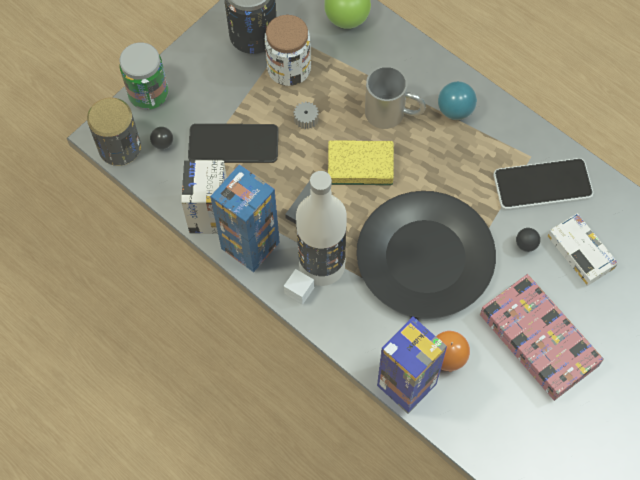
1. The point at 444,5 and the ball at pixel 528,239: which one is nearer to the camera?
The ball at pixel 528,239.
2. Which of these is closer to the viewer: the gear at pixel 306,115 or the point at 192,330?
The gear at pixel 306,115.
3. The plate at pixel 426,254 and the point at 110,3: which is further from the camera?
The point at 110,3.
4. Taking the point at 278,231 as the reference, how far behind it is the point at 396,5 in depth?
Roughly 3.2 ft.
5. Looking at this photo, what's the depth of the phone at pixel 543,184?
Roughly 6.5 ft.
6. How far does the camera sit from the point at 319,84?
Roughly 6.8 ft.
7. what is distance of the point at 106,103 to the camera
Roughly 6.3 ft.
8. What is the Euclidean distance between the point at 278,231 and the point at 106,103?
Roughly 1.2 ft.
